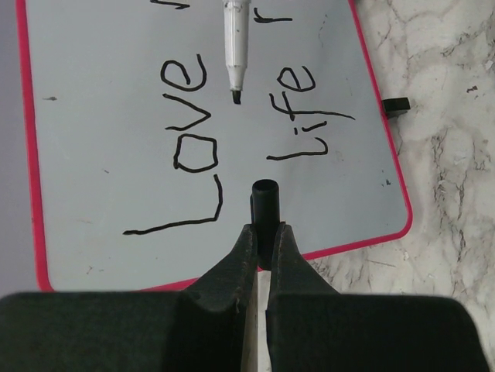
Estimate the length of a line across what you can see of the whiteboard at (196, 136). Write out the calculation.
Real size ~ 29.5 cm
Edges: (28, 148), (386, 123)
Apparent size = sqrt((386 - 28)**2 + (148 - 123)**2) = 359 px
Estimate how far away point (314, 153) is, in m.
0.296
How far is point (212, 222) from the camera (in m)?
0.247
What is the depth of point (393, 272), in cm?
34.9
